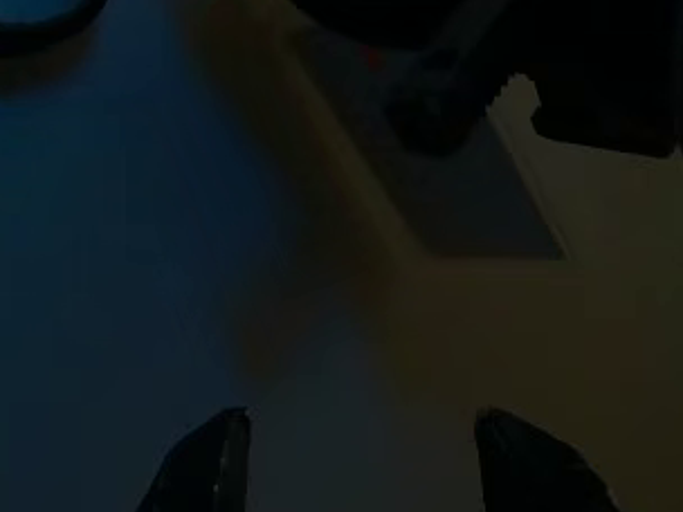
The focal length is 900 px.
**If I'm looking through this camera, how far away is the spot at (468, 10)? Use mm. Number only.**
156

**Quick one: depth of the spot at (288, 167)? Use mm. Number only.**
246

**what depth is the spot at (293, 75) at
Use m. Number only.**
0.244

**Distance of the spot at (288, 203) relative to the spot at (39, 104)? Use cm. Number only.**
7.5

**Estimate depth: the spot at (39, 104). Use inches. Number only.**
7.7

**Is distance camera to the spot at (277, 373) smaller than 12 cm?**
no

